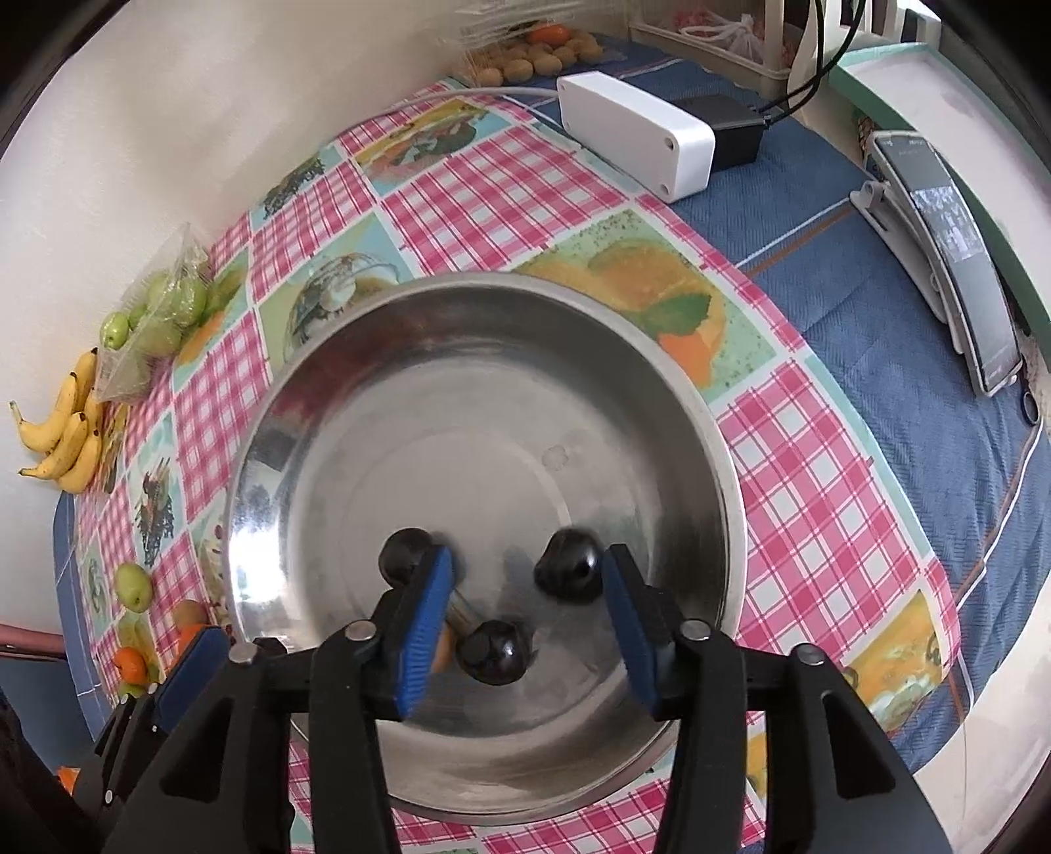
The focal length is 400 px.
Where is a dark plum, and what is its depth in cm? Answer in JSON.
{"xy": [567, 570], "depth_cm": 13.5}
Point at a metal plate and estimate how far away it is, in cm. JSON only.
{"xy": [487, 410], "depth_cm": 17.8}
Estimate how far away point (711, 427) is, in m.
0.12
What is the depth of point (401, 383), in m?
0.19
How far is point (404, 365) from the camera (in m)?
0.19
